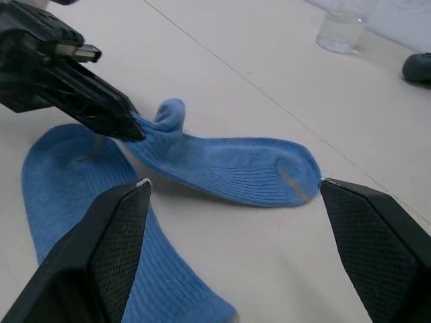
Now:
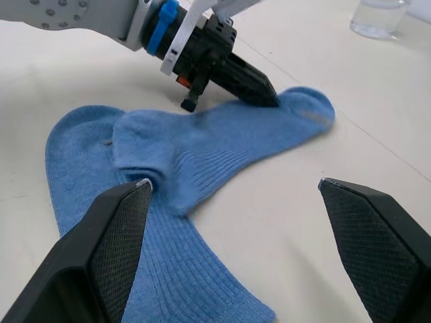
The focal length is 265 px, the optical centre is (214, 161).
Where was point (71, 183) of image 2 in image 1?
[47, 199]
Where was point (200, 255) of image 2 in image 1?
[168, 260]
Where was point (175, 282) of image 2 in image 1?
[144, 287]
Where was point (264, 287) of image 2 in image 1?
[228, 287]
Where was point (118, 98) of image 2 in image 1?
hidden
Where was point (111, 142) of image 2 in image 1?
[85, 159]
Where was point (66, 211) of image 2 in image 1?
[41, 226]
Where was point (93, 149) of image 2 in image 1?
[68, 165]
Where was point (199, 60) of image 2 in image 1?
moved
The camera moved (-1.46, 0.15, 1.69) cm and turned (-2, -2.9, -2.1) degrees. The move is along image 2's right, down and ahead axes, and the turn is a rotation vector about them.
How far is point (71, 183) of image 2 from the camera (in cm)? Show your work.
Same point in image 1: (47, 199)
Lens distortion: small
With the camera's turn undone = (47, 199) rotated by (2, 2.9, 2.1) degrees = (65, 183)
Shift in x = 65 - 71 = -6 px, too small to triangulate
Estimated depth: about 18.2 cm
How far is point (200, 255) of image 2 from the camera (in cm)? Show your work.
Same point in image 1: (168, 260)
Lens distortion: small
With the camera's turn undone = (168, 260) rotated by (2, 2.9, 2.1) degrees = (179, 247)
Shift in x = 179 - 200 = -21 px
Pixels from centre = 179 - 214 = -35 px
Depth = (focal length * move right - pixels from centre * move ahead) / shift = (265 * (-1.46) - (-35) * 1.69) / (-21) = (-386.9 - (-59.15)) / (-21) = -327.75 / (-21) = 15.6 cm
